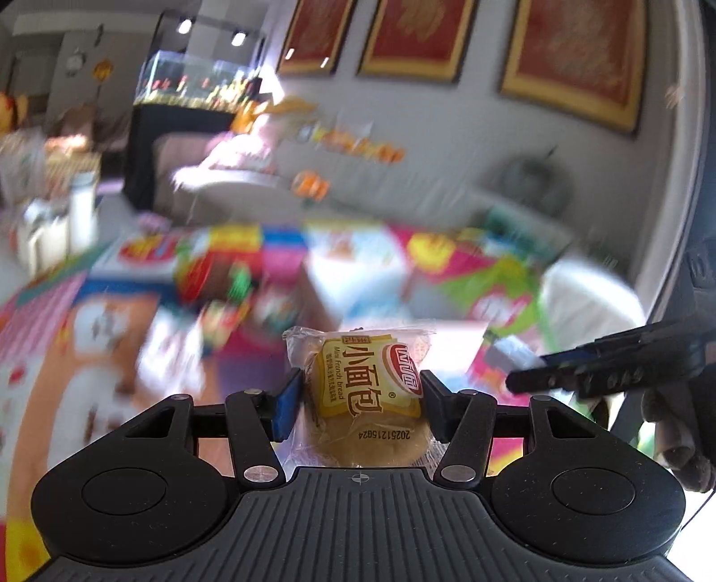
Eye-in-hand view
what is distance of point column 84, row 220 to the camera
(in mm) A rough figure will do.
534 millimeters
what is distance of point column 264, row 398 to the camera
(in mm) A rough figure will do.
101 millimeters
what is distance of point column 205, row 201 to the camera
(in mm) A rough figure will do.
1375 millimeters
what is distance of point column 376, row 15 to the camera
(in mm) A rough figure will do.
1546 millimeters
